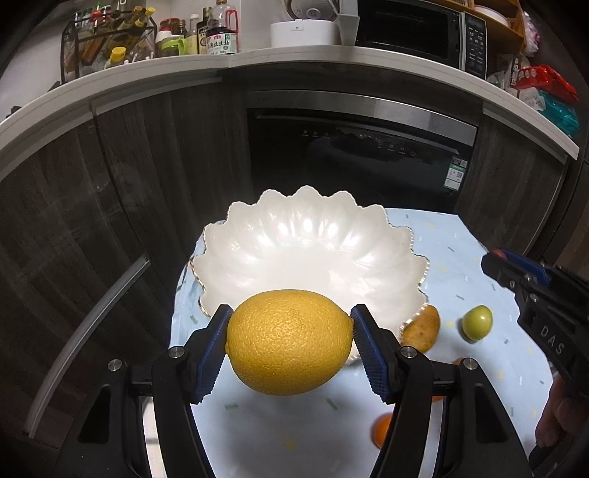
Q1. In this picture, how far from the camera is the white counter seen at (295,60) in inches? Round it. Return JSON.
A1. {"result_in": 15}

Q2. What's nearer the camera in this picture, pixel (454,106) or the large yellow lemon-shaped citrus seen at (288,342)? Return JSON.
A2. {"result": "large yellow lemon-shaped citrus seen at (288,342)"}

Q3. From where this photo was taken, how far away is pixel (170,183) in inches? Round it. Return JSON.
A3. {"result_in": 17}

